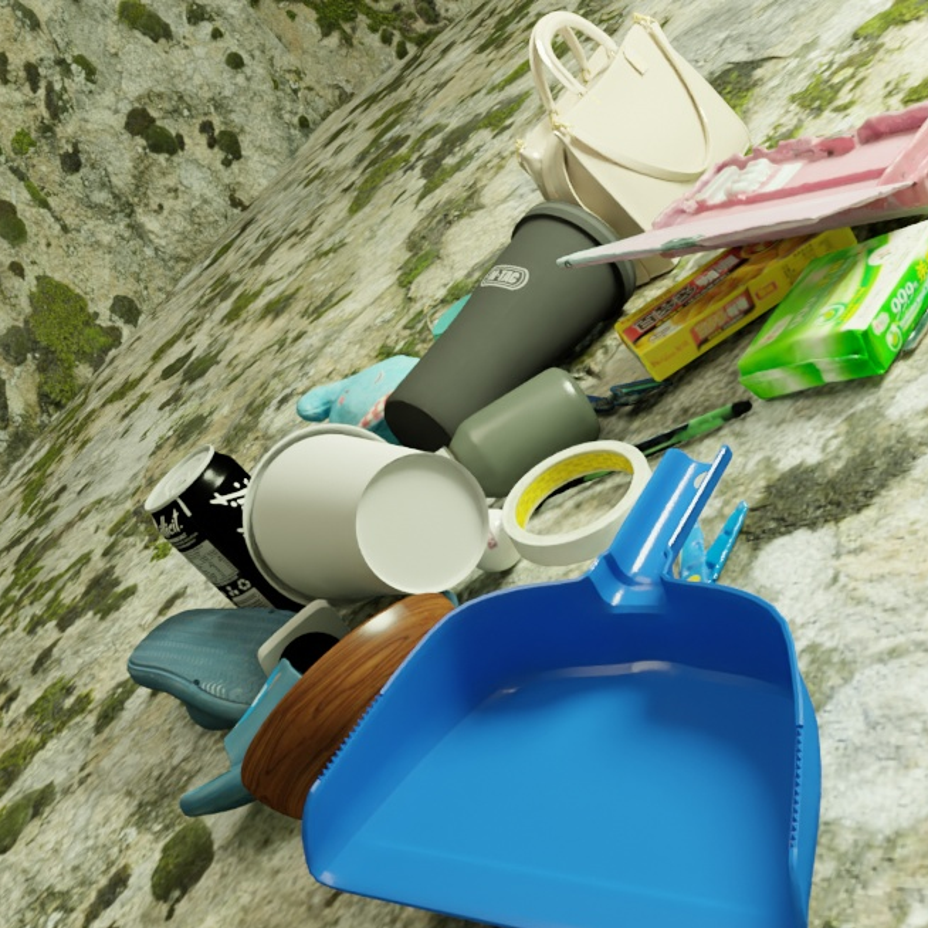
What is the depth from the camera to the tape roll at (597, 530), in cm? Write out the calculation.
Edges: (504, 500), (636, 499)
Real size across the view: about 8.0 cm
Size in pixels = sqrt((636 - 504)^2 + (500 - 499)^2) = 132 px
Focal length: about 1300 px
Depth = focal length * real size / size in pixels = 1300 * 8.0 / 132 = 78.8 cm
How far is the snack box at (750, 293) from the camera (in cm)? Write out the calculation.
Edges: (644, 368), (849, 228)
Real size across the view: about 16.4 cm
Size in pixels = sqrt((849 - 644)^2 + (368 - 228)^2) = 248 px
Depth = focal length * real size / size in pixels = 1300 * 16.4 / 248 = 86.0 cm
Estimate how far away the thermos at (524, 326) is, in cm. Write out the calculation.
Edges: (598, 218), (427, 450)
Real size across the view: about 21.7 cm
Size in pixels = sqrt((598 - 427)^2 + (450 - 218)^2) = 288 px
Depth = focal length * real size / size in pixels = 1300 * 21.7 / 288 = 98.0 cm
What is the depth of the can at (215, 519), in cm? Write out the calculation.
Edges: (169, 470), (304, 605)
Real size across the view: about 14.7 cm
Size in pixels = sqrt((304 - 169)^2 + (605 - 470)^2) = 191 px
Depth = focal length * real size / size in pixels = 1300 * 14.7 / 191 = 100.1 cm
